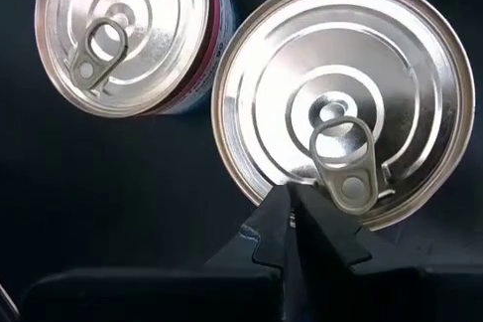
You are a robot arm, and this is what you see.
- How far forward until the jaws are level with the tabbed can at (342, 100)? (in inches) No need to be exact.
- 1 inch from the fingertips.
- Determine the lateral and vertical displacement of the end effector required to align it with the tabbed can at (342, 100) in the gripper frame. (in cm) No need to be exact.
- Move 2 centimeters right and 3 centimeters up.
